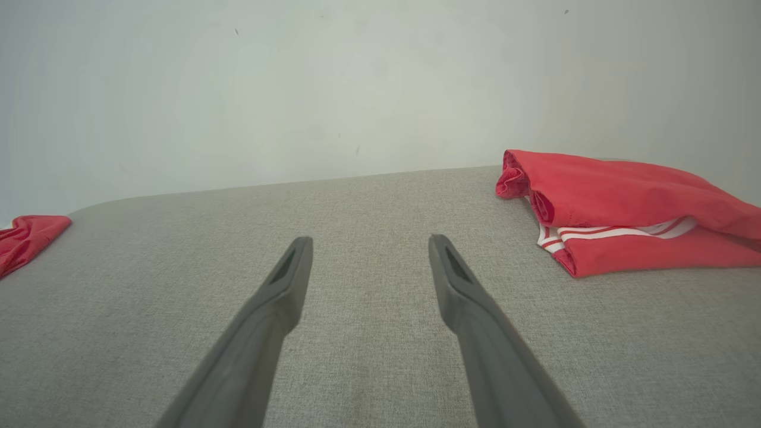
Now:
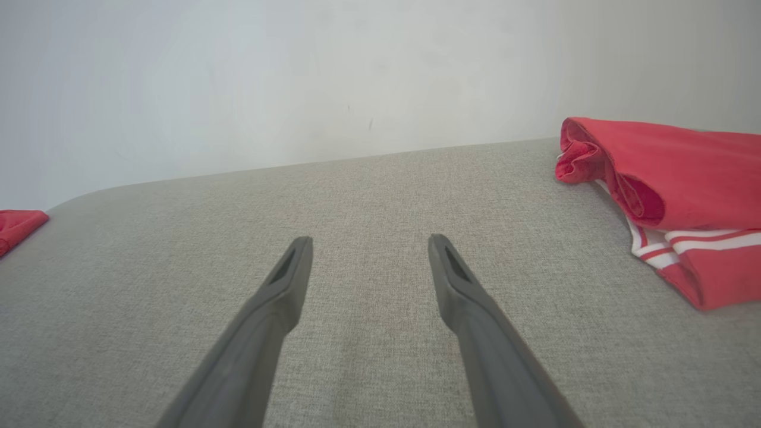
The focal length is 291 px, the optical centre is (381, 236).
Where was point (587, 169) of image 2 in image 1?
[518, 188]
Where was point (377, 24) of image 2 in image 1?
[365, 69]
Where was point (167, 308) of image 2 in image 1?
[200, 285]
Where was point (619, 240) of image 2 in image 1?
[531, 236]
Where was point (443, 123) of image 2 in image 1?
[420, 151]
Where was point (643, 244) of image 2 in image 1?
[545, 237]
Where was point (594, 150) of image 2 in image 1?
[520, 173]
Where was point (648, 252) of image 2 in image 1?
[546, 242]
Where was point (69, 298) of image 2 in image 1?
[111, 281]
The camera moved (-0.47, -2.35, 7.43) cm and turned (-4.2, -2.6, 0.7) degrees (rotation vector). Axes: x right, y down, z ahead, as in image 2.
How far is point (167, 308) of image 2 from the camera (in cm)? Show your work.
Match in image 1: (200, 285)
Lens distortion: small
With the camera's turn undone = (200, 285) rotated by (4.2, 2.6, -0.7) degrees = (220, 264)
Shift in x = 220 - 167 = 53 px
Pixels from centre = 220 - 381 = -161 px
Depth = (focal length * move right - pixels from centre * move ahead) / shift = (291 * (-0.47) - (-161) * 7.43) / 53 = (-136.77 - (-1196.23)) / 53 = 1059.46 / 53 = 20.0 cm
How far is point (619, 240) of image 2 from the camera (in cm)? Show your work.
Match in image 1: (531, 236)
Lens distortion: small
With the camera's turn undone = (531, 236) rotated by (4.2, 2.6, -0.7) degrees = (548, 212)
Shift in x = 548 - 619 = -71 px
Pixels from centre = 548 - 381 = 167 px
Depth = (focal length * move right - pixels from centre * move ahead) / shift = (291 * (-0.47) - 167 * 7.43) / (-71) = (-136.77 - 1240.81) / (-71) = -1377.58 / (-71) = 19.4 cm
